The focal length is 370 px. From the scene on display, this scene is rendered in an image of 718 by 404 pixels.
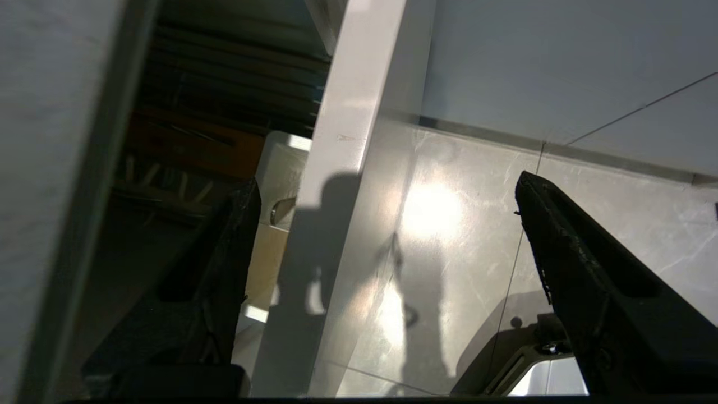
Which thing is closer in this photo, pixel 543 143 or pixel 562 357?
pixel 562 357

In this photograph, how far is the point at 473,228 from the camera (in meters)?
0.87

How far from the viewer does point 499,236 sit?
0.87 m

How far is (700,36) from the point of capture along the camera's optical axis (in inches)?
14.20

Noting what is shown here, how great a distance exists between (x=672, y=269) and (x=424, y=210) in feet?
1.85

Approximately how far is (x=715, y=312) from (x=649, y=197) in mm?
284

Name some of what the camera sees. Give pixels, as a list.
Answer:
- orange-brown board (190, 145)
- white tub (283, 169)

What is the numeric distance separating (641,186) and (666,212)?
0.08m

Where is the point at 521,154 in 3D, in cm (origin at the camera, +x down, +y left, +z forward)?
(-12.2, -38.7, 85.8)

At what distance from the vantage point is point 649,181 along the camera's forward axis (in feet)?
2.70

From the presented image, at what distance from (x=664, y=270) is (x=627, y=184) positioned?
0.20m

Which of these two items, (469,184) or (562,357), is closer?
(562,357)

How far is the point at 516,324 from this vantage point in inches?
32.26

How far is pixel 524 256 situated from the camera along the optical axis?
83.1 cm

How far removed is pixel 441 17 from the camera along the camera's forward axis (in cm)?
40.9

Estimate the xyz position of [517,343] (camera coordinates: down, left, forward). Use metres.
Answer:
(0.307, -0.359, 0.814)

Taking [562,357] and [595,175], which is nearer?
[562,357]

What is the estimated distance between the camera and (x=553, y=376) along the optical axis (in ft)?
1.97
